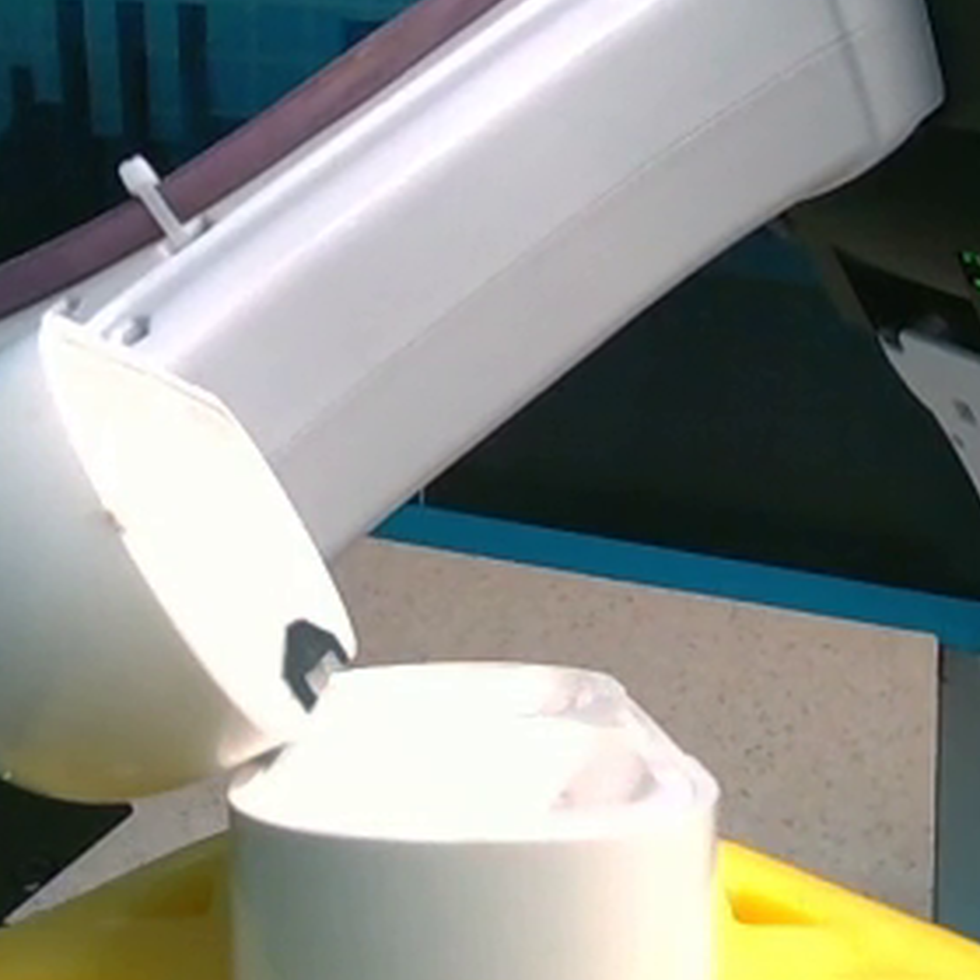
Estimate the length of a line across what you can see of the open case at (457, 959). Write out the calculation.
Actual size ≈ 2.0 cm
Edges: (236, 959), (715, 959)
Size in the image = 715 - 236 = 479 px
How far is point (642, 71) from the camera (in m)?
0.209
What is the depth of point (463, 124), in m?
0.201
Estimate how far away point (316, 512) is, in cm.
20.6
